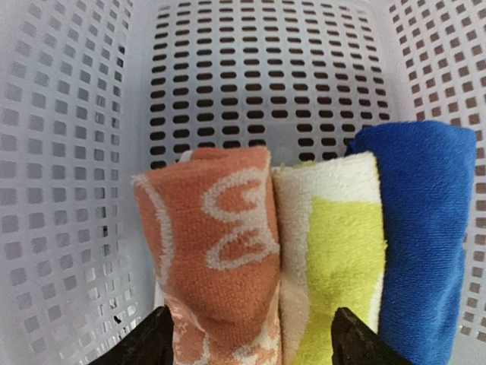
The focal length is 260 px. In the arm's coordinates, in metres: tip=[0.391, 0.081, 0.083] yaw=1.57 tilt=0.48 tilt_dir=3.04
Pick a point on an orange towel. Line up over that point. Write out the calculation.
Orange towel: pixel (206, 207)
Going straight down, the gripper lands at: (251, 317)
Offset right in the image ≈ -0.017 m
Offset up in the image ≈ 0.046 m
Image right, in the arm's axes = (cos(yaw), sin(yaw)) = (cos(1.57), sin(1.57)) = (0.001, 1.000)
Image up, in the arm's axes = (-sin(yaw), cos(yaw)) = (-1.000, 0.001)
Move = offset right · image right + offset up · image up = -0.017 · (0.001, 1.000) + 0.046 · (-1.000, 0.001) = (-0.046, -0.017) m
Goal = tip + move = (0.391, 0.081) + (-0.046, -0.017) = (0.345, 0.064) m
Distance to move = √((-0.046)² + (-0.017)²) = 0.049 m
Lined up already (within 0.02 m)? 0.049 ≥ 0.02, so no
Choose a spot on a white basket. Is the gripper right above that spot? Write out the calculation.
White basket: pixel (115, 87)
Going straight down, the gripper lands at: (251, 317)
Offset right in the image ≈ -0.085 m
Offset up in the image ≈ 0.121 m
Image right, in the arm's axes = (cos(yaw), sin(yaw)) = (cos(1.57), sin(1.57)) = (0.001, 1.000)
Image up, in the arm's axes = (-sin(yaw), cos(yaw)) = (-1.000, 0.001)
Move = offset right · image right + offset up · image up = -0.085 · (0.001, 1.000) + 0.121 · (-1.000, 0.001) = (-0.121, -0.085) m
Goal = tip + move = (0.391, 0.081) + (-0.121, -0.085) = (0.270, -0.004) m
Distance to move = √((-0.121)² + (-0.085)²) = 0.148 m
Lined up (within 0.02 m)? 0.148 ≥ 0.02, so no
